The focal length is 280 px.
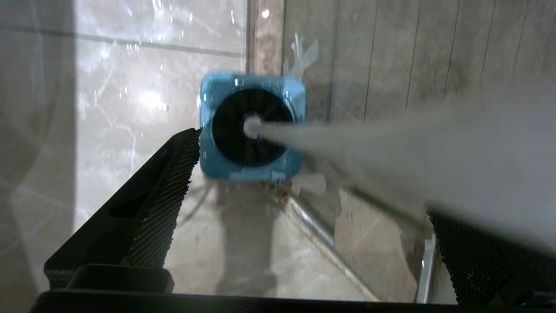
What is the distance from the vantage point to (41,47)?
347mm

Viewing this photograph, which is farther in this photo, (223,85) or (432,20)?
(432,20)

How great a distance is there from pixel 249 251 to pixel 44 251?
29.3 centimetres

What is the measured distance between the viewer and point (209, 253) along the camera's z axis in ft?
1.51

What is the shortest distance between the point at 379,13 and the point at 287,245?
1.375ft

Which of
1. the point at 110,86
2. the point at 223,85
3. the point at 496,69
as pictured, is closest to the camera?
the point at 223,85

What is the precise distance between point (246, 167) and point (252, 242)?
0.25 meters

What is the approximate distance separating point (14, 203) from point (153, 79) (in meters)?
0.24

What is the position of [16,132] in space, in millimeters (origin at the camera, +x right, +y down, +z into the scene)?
(-335, -32, 356)

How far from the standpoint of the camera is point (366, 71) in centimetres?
46.1

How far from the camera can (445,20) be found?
0.48 meters

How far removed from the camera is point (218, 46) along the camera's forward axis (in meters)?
0.40

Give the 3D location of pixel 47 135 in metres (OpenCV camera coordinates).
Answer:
(-0.304, -0.028, 0.365)

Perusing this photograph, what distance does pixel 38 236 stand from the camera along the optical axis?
1.258ft

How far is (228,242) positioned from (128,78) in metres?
0.29

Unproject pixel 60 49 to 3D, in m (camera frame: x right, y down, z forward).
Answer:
(-0.277, -0.137, 0.352)

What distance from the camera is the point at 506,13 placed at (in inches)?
20.38

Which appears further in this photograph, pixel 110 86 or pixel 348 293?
pixel 348 293

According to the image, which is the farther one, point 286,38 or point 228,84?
point 286,38

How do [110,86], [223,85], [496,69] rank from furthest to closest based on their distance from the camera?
[496,69], [110,86], [223,85]

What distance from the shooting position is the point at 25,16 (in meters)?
0.34

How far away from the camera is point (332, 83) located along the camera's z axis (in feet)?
1.48

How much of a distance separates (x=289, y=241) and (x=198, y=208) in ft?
0.56
